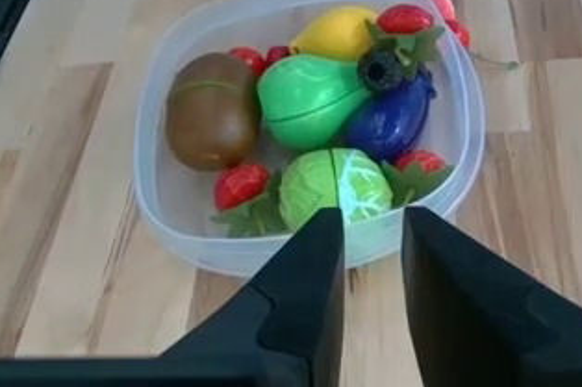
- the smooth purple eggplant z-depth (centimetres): 28.3
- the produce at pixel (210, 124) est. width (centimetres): 4.8
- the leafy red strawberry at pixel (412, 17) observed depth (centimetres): 31.1
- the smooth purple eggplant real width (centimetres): 2.9
